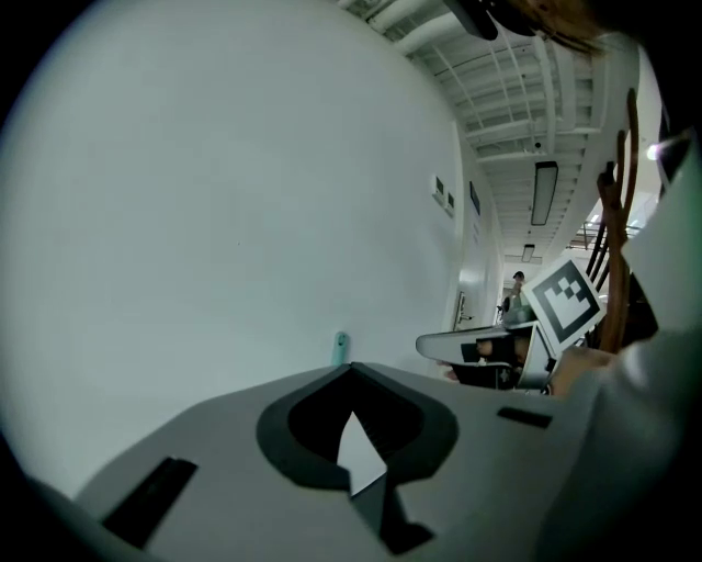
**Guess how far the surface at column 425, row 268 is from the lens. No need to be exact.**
496mm

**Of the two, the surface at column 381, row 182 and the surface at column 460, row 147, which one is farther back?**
the surface at column 460, row 147

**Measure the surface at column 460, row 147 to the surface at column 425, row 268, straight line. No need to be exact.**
789mm

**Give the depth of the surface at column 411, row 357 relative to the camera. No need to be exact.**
510mm

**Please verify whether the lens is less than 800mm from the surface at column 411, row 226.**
yes

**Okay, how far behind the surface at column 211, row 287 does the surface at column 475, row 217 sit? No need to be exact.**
739mm

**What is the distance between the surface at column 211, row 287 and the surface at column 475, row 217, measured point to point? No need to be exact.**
1317mm

